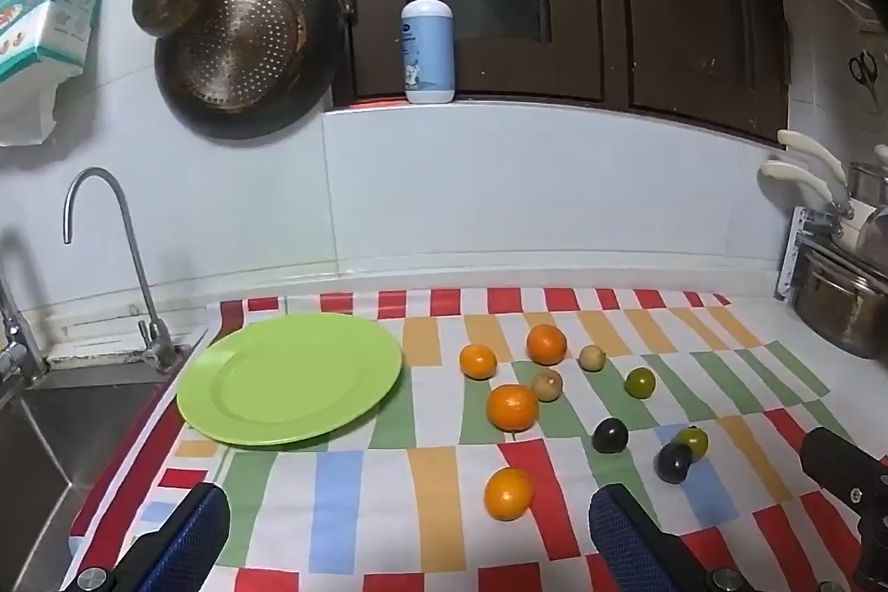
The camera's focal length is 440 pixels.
Query: Find the true width of the orange fruit at pixel (x=511, y=407). Give it in centimeters.
Result: 4.0
Query: Which one's further back, the dark round fruit at pixel (x=610, y=439) or the bottle?
Result: bottle
Query: Estimate, in the real 3D scene, the distance from the bottle at pixel (x=427, y=18) to the dark round fruit at pixel (x=610, y=439). Give it in centimeters.
Result: 46.8
